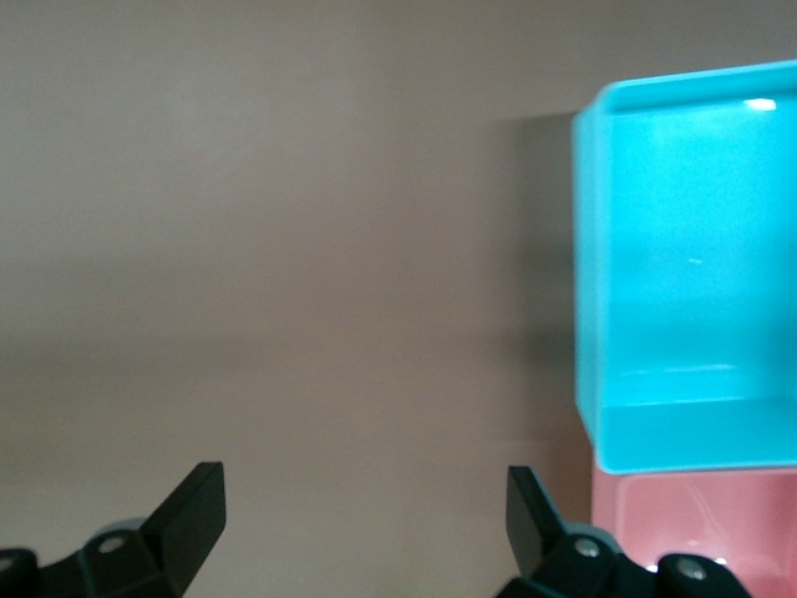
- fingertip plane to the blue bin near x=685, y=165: 12 inches
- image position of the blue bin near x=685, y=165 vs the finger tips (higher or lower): Higher
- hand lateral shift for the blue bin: Right: 11 inches
